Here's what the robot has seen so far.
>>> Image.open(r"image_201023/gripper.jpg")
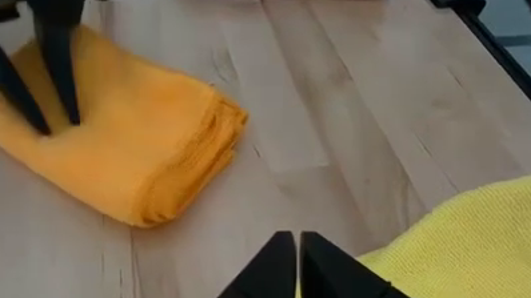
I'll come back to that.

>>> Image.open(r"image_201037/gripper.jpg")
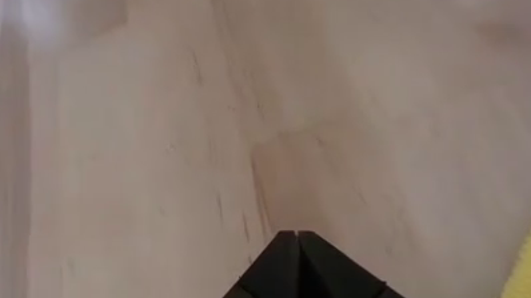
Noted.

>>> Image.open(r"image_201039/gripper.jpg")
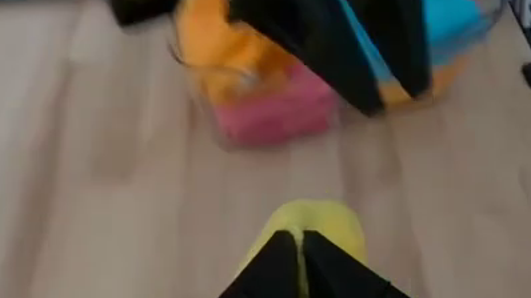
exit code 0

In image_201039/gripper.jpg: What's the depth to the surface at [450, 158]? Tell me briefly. Looking through the camera, the surface at [450, 158] is about 36.9 cm away.
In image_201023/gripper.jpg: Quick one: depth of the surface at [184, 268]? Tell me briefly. The range from the camera to the surface at [184, 268] is 23.3 cm.
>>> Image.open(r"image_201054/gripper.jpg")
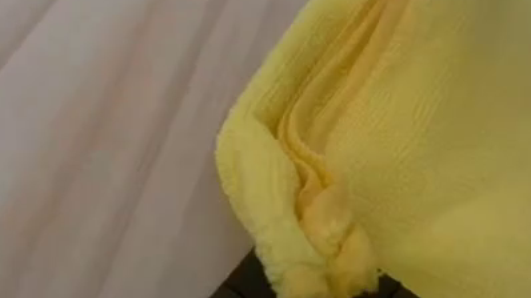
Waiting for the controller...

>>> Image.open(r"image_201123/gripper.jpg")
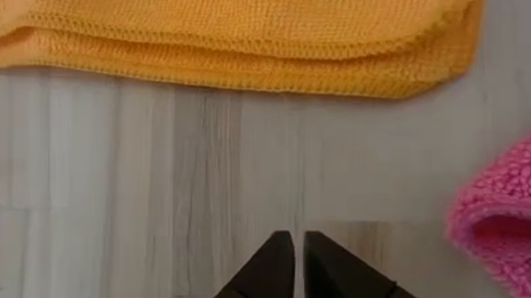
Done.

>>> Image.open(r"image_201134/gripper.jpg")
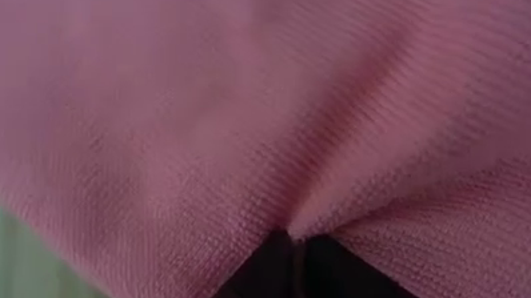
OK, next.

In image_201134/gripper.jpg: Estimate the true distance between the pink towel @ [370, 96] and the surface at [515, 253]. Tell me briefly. The distance separating the pink towel @ [370, 96] and the surface at [515, 253] is roughly 4.5 cm.
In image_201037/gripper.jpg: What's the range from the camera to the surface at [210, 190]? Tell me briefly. Measured from the camera, the surface at [210, 190] is 16.8 cm away.
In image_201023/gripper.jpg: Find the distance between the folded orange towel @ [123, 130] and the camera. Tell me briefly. The depth of the folded orange towel @ [123, 130] is 26.1 cm.
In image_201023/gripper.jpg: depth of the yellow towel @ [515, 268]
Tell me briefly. The distance between the lens and the yellow towel @ [515, 268] is 22.4 cm.
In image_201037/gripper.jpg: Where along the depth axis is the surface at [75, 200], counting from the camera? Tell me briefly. The z-distance from the camera to the surface at [75, 200] is 19.2 cm.
